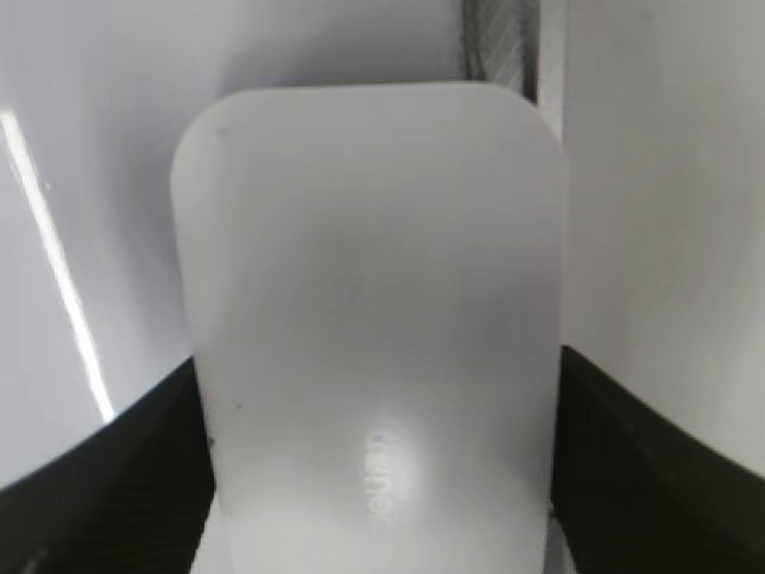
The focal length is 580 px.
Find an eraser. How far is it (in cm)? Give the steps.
Pixel: (372, 239)
Endpoints: (190, 328), (558, 328)
Size in the image = 558 - 190 = 368 px
Physical size ≈ 5.9 cm
Distance from the camera = focal length · physical size / size in the image = 580 · 5.9 / 368 = 9.3 cm
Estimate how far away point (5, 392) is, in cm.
15.5
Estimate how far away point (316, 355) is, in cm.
9.5
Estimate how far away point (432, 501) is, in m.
0.105
